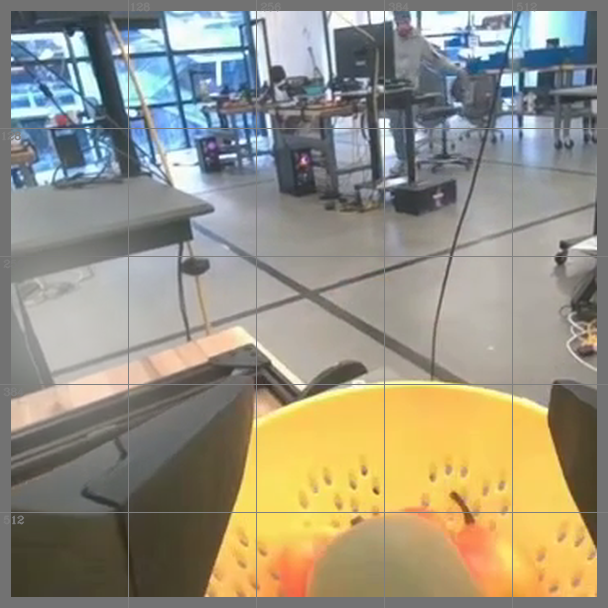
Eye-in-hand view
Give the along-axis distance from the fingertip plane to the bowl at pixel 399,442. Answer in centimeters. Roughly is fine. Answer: 9
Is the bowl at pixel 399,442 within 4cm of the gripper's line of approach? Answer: no
